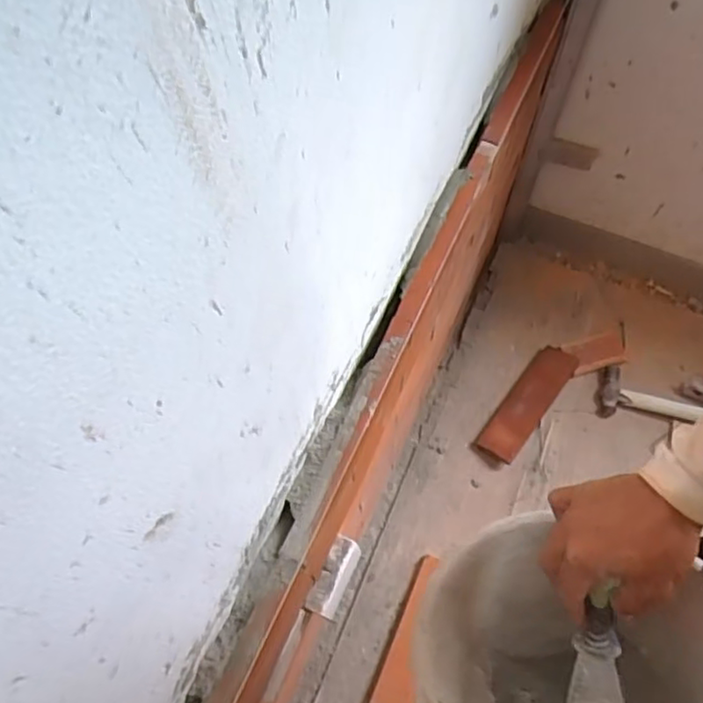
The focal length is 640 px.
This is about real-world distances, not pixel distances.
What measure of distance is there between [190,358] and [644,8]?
2.728 ft

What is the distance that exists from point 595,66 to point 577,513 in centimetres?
71.2

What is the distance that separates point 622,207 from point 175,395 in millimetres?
1049

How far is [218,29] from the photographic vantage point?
0.191m

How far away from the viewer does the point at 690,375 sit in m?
1.135

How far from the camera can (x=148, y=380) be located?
239mm

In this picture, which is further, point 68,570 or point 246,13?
point 68,570

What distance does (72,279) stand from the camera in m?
0.175

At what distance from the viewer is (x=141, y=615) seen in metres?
0.329

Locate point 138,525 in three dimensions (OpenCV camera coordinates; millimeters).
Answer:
(-94, 76, 283)

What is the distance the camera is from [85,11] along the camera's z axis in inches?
5.62

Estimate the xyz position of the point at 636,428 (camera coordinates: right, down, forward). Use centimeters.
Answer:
(49.6, 13.4, 111.7)

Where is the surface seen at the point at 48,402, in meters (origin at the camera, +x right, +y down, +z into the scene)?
(-0.088, 0.015, 0.187)

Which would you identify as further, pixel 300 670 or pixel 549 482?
pixel 549 482

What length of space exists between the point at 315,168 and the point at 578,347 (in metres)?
0.980

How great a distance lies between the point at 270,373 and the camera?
0.369 metres

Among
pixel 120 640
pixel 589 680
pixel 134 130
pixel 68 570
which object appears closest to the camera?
pixel 134 130

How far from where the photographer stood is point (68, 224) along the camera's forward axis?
0.165 metres

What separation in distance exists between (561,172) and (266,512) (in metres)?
0.851

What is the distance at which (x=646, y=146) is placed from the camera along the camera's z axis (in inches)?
39.38

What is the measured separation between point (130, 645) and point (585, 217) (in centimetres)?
106.9

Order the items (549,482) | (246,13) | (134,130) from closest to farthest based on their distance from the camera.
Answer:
(134,130) < (246,13) < (549,482)

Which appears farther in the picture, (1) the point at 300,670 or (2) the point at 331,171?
(1) the point at 300,670
